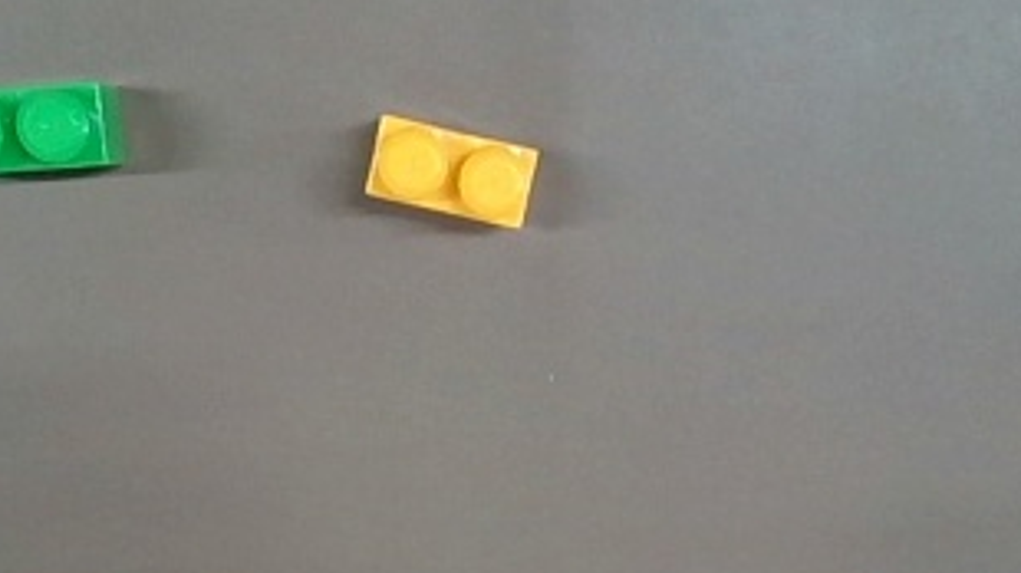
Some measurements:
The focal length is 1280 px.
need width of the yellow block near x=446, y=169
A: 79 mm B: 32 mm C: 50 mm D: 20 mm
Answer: B: 32 mm
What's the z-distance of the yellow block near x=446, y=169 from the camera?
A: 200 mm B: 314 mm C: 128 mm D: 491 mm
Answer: D: 491 mm
